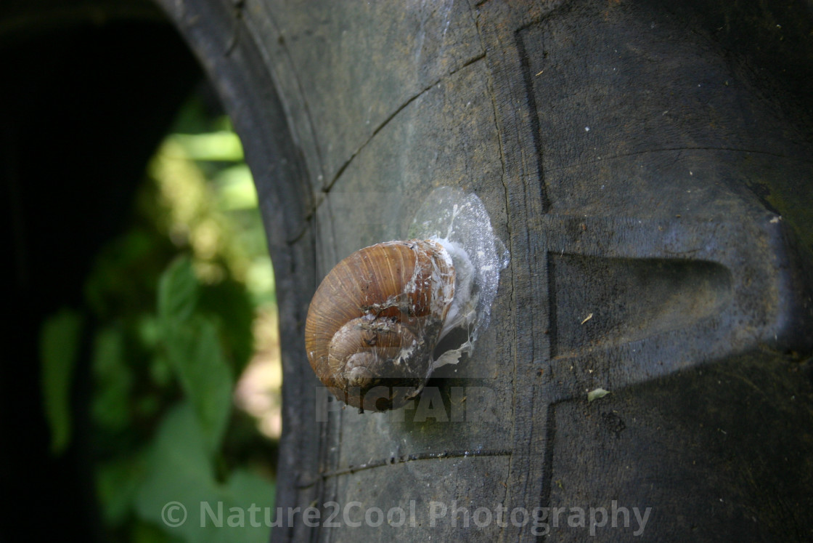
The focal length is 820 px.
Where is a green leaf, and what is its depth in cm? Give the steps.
Location: (59, 371)
Opposite edges: (56, 453), (62, 310)
Apparent size = sqrt((62 - 56)**2 + (453 - 310)**2) = 143 px
Physical size ~ 5.7 cm
Depth = focal length * physical size / apparent size = 820 * 5.7 / 143 = 32.7 cm
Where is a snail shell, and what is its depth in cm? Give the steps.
Location: (380, 323)
Opposite edges: (340, 399), (424, 239)
Apparent size = sqrt((424 - 340)**2 + (399 - 239)**2) = 181 px
Physical size ~ 3.7 cm
Depth = focal length * physical size / apparent size = 820 * 3.7 / 181 = 16.8 cm
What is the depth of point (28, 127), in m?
0.314
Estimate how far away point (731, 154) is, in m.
0.167
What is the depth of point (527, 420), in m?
0.166
